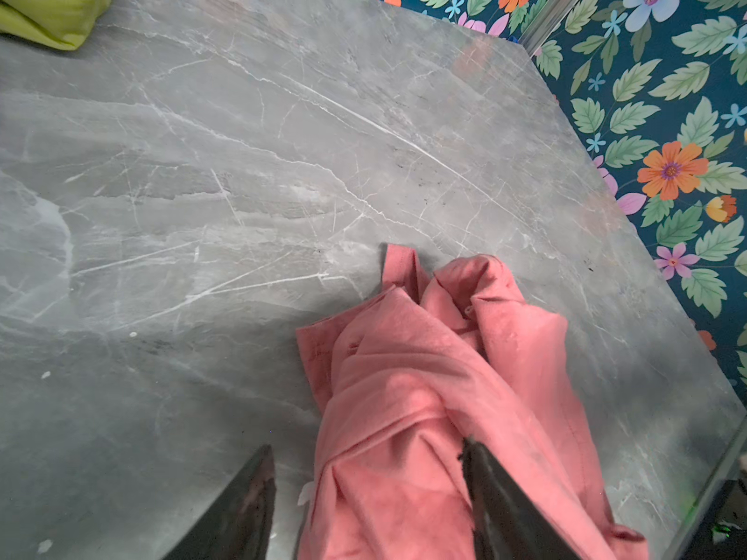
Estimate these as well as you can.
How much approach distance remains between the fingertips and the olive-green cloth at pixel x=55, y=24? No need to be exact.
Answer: Looks like 18 cm.
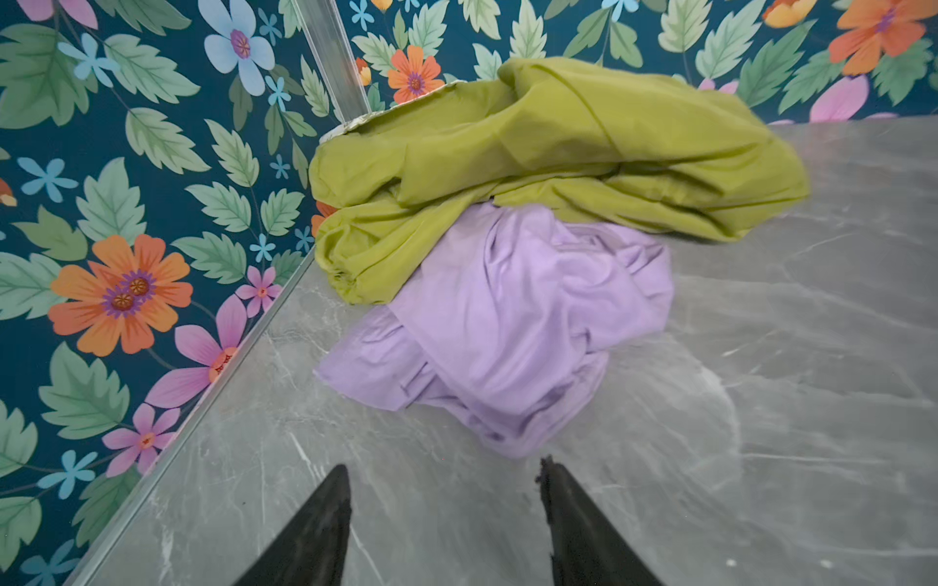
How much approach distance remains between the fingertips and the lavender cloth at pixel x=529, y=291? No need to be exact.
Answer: Looks like 13 cm.
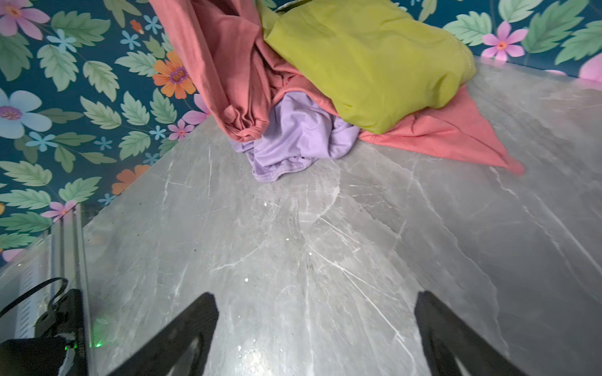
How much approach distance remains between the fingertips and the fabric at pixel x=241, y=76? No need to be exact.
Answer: Looks like 26 cm.
